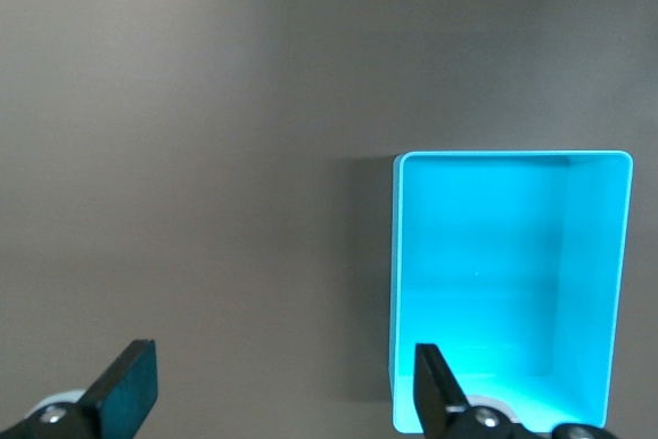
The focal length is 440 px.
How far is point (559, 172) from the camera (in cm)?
55.8
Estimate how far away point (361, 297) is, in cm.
57.7
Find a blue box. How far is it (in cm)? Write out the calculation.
Pixel: (509, 238)
Edge pixels: (507, 404), (513, 152)
Apparent size = √((513 − 507)² + (404 − 152)²) = 252 px
Physical size ≈ 32.2 cm
Distance from the camera = focal length × physical size ÷ apparent size = 440 × 32.2 ÷ 252 = 56.2 cm
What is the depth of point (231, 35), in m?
0.54
